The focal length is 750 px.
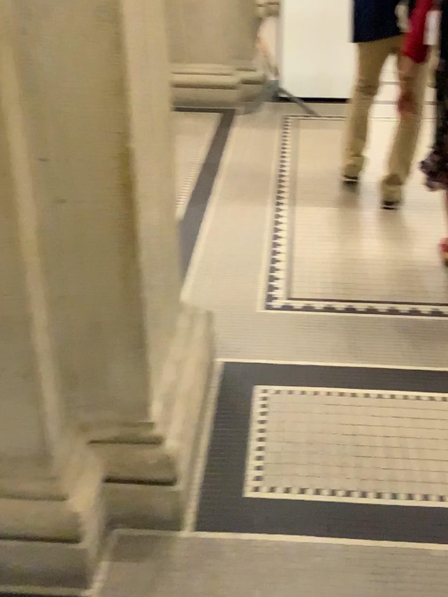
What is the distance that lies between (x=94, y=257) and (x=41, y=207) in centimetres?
16

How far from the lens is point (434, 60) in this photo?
2.43 meters

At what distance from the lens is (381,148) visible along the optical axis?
372cm

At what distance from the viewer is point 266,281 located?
3.02 m

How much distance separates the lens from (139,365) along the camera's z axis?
1.80 meters

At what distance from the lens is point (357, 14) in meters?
3.30

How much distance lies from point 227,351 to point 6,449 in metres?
1.02

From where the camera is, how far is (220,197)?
3807 mm

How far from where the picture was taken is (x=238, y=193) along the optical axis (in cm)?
385

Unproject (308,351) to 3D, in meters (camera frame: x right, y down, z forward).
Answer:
(0.29, 0.18, 2.58)

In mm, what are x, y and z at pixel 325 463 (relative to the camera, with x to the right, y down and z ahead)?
(284, 459, 2107)

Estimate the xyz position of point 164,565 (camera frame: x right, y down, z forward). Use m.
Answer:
(-0.14, 0.63, 1.83)

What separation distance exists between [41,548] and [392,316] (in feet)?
5.06

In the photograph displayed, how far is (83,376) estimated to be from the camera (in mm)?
1830

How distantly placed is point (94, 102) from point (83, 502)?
89 centimetres

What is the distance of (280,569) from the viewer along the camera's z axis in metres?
1.81

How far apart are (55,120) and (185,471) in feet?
3.34
